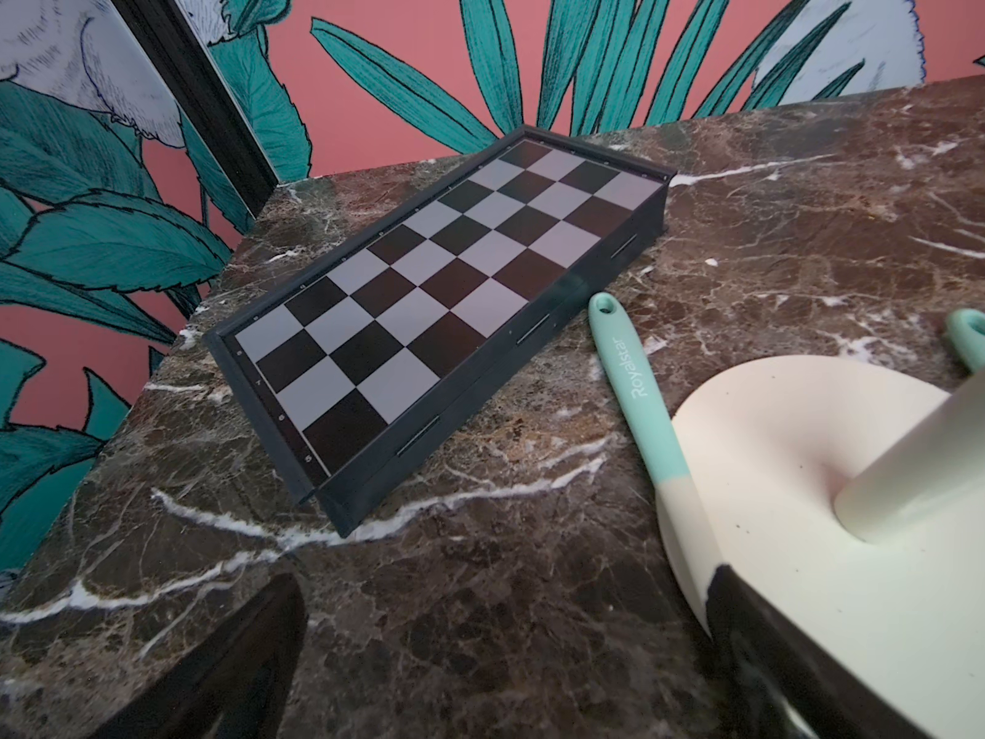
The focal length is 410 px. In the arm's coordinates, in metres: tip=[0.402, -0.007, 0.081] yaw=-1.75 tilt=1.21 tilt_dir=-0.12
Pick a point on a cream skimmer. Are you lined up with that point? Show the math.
Cream skimmer: pixel (636, 379)
Spot straight below the gripper: (534, 649)
Error right in the image: about 0.054 m
Error up in the image: about 0.093 m
Image right, in the arm's axes = (cos(yaw), sin(yaw)) = (cos(-1.75), sin(-1.75)) = (-0.178, -0.984)
Image up, in the arm's axes = (-sin(yaw), cos(yaw)) = (0.984, -0.178)
Move = error right * image right + error up * image up = 0.054 * (-0.178, -0.984) + 0.093 * (0.984, -0.178) = (0.082, -0.070) m
Target = tip + move = (0.402, -0.007) + (0.082, -0.070) = (0.484, -0.077) m
Distance to move = sqrt(0.082^2 + (-0.070)^2) = 0.108 m
Lined up (within 0.02 m)? 0.108 >= 0.02, so no
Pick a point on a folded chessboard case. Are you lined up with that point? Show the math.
Folded chessboard case: pixel (432, 301)
Spot straight below the gripper: (534, 649)
Error right in the image: about -0.039 m
Error up in the image: about 0.133 m
Image right, in the arm's axes = (cos(yaw), sin(yaw)) = (cos(-1.75), sin(-1.75)) = (-0.178, -0.984)
Image up, in the arm's axes = (-sin(yaw), cos(yaw)) = (0.984, -0.178)
Move = error right * image right + error up * image up = -0.039 * (-0.178, -0.984) + 0.133 * (0.984, -0.178) = (0.138, 0.015) m
Target = tip + move = (0.402, -0.007) + (0.138, 0.015) = (0.540, 0.008) m
Distance to move = sqrt(0.138^2 + 0.015^2) = 0.139 m
Lined up (within 0.02 m)? 0.139 >= 0.02, so no
